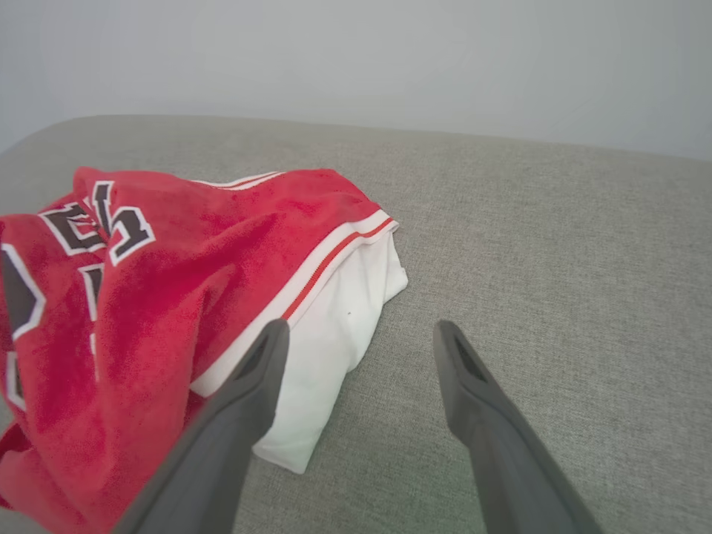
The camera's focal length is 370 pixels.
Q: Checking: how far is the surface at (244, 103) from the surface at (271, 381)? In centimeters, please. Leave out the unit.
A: 59.9
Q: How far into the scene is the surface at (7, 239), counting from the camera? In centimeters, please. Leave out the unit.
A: 14.7
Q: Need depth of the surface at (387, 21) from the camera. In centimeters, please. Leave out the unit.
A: 43.6
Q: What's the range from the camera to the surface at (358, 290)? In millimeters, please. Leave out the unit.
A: 200
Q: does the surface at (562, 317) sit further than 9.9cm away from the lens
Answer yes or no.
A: yes
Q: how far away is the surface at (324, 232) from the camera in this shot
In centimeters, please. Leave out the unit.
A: 20.3
